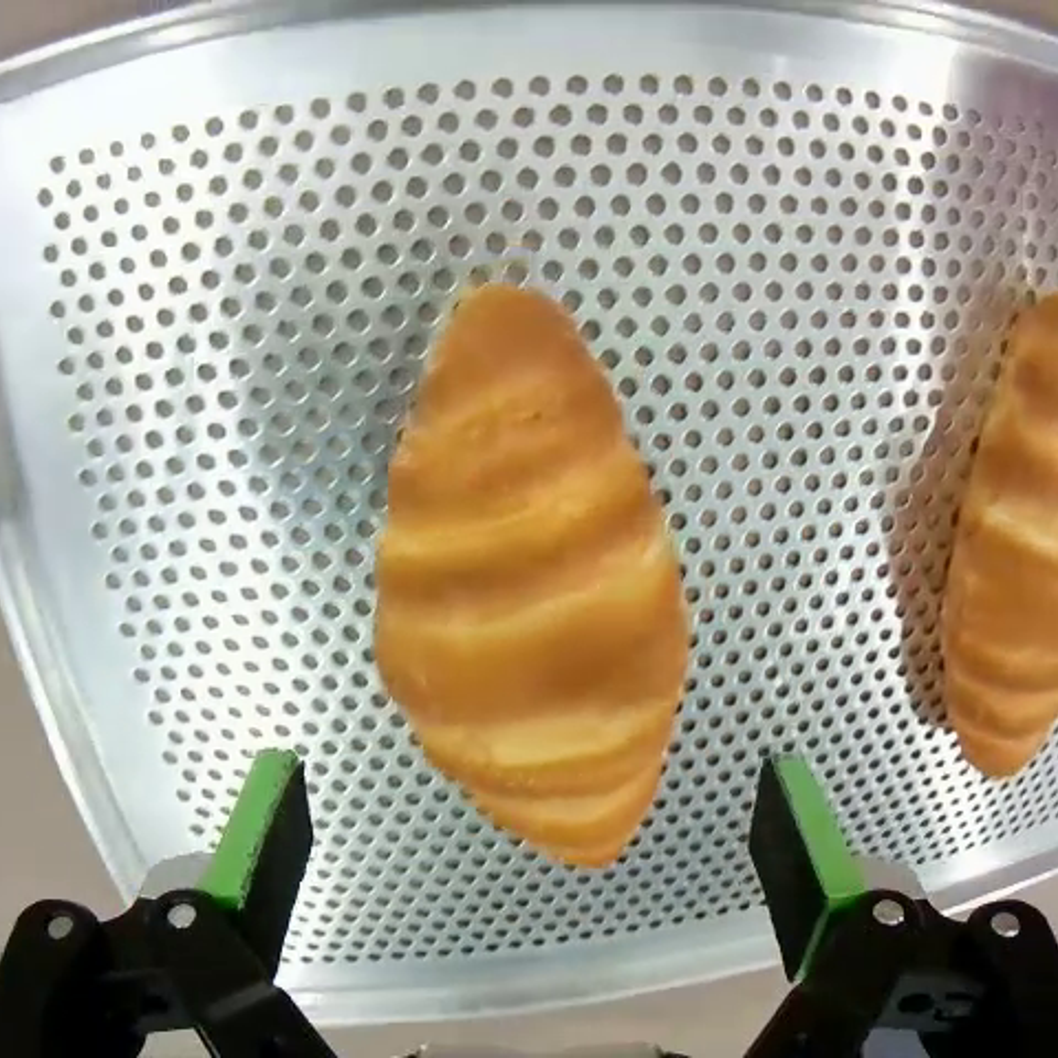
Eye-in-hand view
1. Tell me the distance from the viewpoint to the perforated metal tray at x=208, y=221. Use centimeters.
Maybe 15.9 centimeters.
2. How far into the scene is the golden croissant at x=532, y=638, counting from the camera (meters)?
Close to 0.153 meters.
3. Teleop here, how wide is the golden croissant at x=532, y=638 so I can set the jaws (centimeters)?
Something like 6.4 centimeters.
